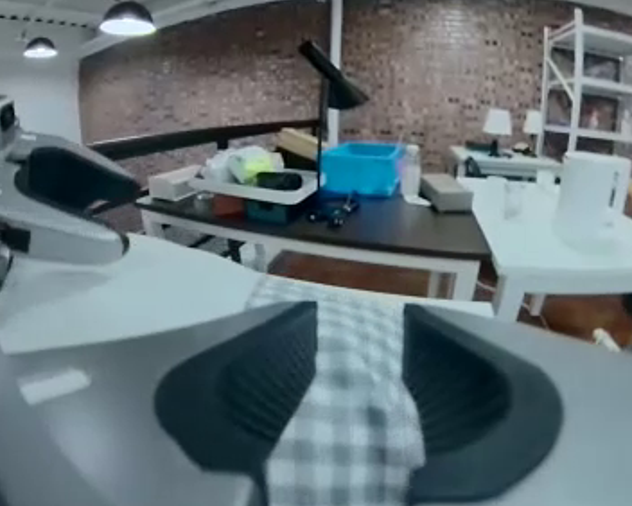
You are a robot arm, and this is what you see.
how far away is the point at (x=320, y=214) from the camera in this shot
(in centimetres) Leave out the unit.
77
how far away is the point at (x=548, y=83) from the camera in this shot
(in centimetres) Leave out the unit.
161
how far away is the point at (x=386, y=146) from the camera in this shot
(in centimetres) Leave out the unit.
118
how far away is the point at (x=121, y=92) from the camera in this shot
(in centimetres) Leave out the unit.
372
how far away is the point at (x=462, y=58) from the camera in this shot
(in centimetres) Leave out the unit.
187
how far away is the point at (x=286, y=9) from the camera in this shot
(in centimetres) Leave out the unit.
224
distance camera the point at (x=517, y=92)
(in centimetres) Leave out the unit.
182
